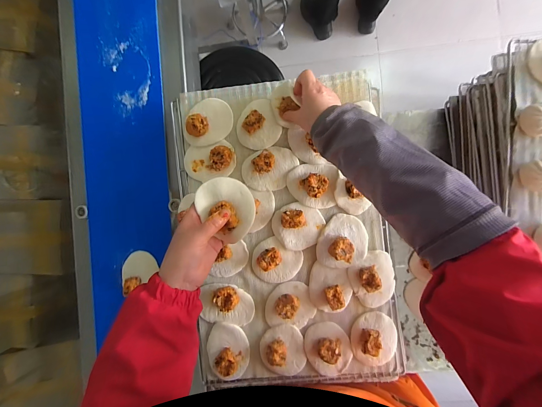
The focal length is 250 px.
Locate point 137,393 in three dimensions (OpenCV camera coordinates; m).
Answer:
(-0.155, 0.220, 0.294)

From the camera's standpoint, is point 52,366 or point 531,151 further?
point 52,366

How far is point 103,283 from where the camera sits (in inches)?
24.03

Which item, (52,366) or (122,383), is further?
(52,366)

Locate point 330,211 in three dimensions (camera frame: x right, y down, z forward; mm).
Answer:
(118, 17, 499)

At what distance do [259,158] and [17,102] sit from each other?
144.6cm

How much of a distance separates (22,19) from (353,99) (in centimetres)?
159.4

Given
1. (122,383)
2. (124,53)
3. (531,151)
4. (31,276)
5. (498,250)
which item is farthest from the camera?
(31,276)

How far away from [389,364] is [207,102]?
0.633 metres

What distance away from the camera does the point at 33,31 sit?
117.6 cm

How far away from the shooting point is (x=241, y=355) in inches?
20.00

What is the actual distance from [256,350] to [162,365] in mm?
249

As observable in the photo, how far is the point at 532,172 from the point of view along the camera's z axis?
0.419 m

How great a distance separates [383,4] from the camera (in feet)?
3.755

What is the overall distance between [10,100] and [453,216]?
176.5 cm

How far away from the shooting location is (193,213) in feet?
1.206

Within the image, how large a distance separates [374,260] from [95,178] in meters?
0.643

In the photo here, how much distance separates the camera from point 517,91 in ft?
1.480

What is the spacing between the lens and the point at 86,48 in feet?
1.918

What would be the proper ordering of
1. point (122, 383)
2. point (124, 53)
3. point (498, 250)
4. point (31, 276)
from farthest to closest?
point (31, 276), point (124, 53), point (122, 383), point (498, 250)

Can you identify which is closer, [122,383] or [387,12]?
[122,383]

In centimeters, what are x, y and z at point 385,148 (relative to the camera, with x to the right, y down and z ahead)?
(14.8, -7.0, 32.6)

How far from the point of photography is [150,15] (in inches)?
22.44
